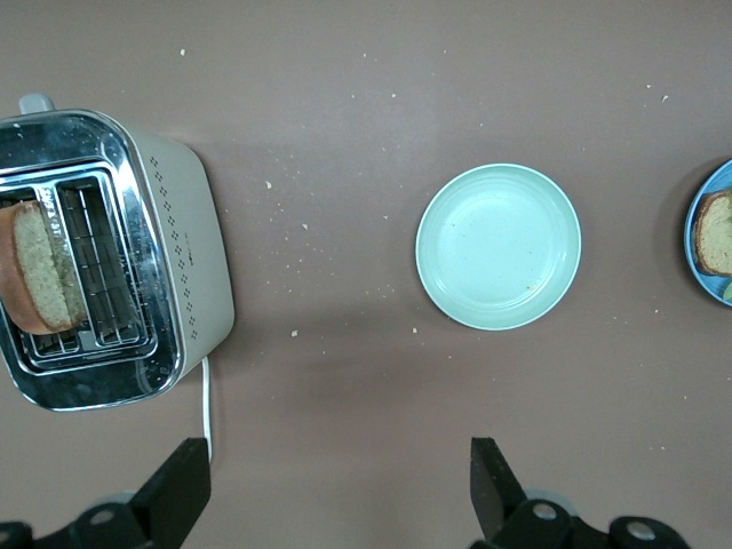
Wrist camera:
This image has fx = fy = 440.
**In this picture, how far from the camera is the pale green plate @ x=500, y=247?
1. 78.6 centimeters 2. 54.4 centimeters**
2

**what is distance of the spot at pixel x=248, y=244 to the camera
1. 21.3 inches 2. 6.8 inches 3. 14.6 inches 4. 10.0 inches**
1

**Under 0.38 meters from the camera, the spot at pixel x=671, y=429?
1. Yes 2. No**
2

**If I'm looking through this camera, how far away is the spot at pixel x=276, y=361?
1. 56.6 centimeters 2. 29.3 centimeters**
1

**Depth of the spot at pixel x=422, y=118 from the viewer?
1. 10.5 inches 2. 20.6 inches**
2

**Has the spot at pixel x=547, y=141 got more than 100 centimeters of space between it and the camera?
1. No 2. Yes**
1

